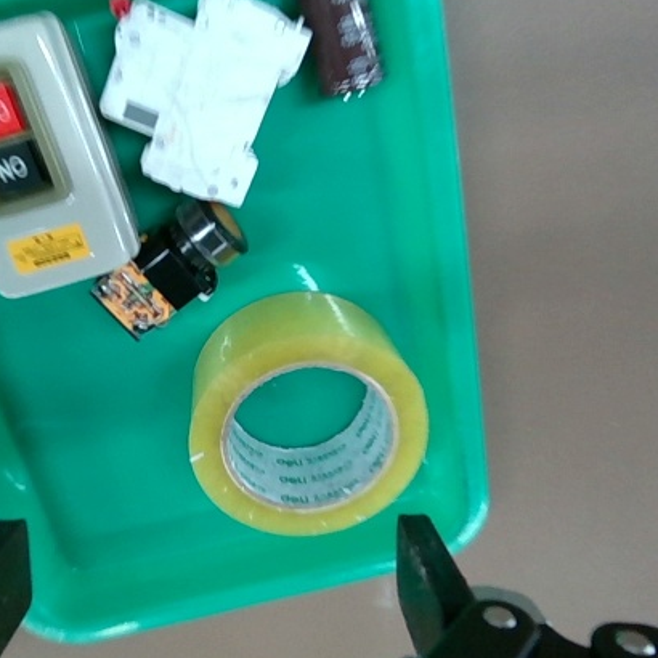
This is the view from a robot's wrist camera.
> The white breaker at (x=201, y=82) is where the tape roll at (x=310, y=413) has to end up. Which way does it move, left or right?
Left
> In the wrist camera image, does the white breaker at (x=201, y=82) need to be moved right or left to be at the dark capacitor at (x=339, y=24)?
Right
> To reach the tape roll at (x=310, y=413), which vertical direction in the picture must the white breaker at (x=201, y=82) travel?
Down
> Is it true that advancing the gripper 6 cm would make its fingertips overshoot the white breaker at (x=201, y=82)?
No
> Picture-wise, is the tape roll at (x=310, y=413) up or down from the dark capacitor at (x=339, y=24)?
Down
